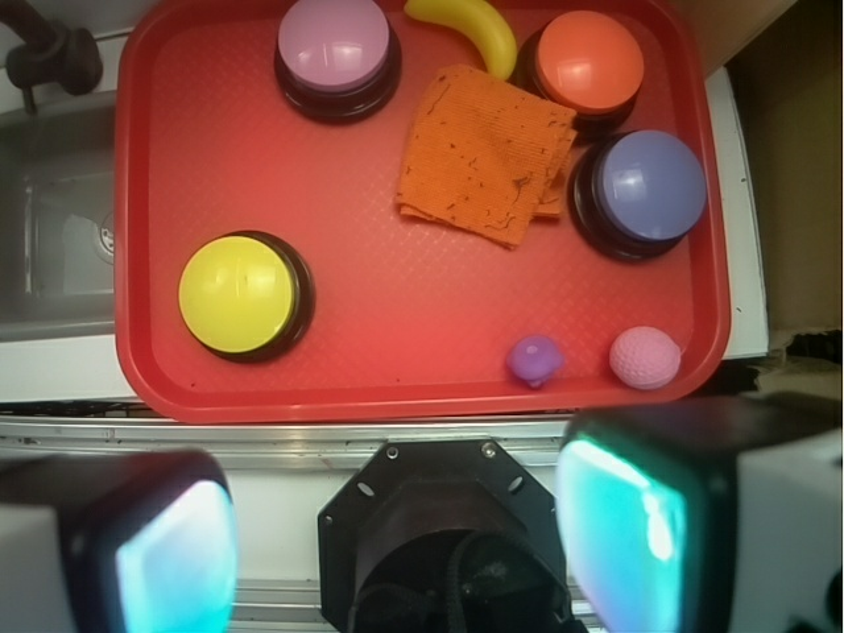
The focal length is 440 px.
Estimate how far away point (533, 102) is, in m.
0.270
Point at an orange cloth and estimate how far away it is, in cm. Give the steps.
Pixel: (485, 152)
Opposite edges: (465, 232), (511, 84)
Size in pixels = sqrt((511 - 465)^2 + (232 - 84)^2) = 155 px
Physical size ≈ 9.8 cm
Distance from the camera = focal length * physical size / size in pixels = 440 * 9.8 / 155 = 27.8 cm
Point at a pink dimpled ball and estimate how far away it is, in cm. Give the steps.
Pixel: (646, 356)
Opposite edges: (620, 333), (669, 382)
Size in pixels = sqrt((669 - 620)^2 + (382 - 333)^2) = 69 px
Physical size ≈ 4.2 cm
Distance from the camera = focal length * physical size / size in pixels = 440 * 4.2 / 69 = 26.8 cm
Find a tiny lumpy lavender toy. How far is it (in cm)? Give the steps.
Pixel: (537, 356)
Opposite edges: (517, 378), (553, 341)
Size in pixels = sqrt((553 - 517)^2 + (378 - 341)^2) = 52 px
Physical size ≈ 3.2 cm
Distance from the camera = focal length * physical size / size in pixels = 440 * 3.2 / 52 = 27.1 cm
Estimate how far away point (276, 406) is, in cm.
27.8
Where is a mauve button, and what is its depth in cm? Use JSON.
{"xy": [338, 42], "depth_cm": 26.7}
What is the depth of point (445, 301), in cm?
29.1
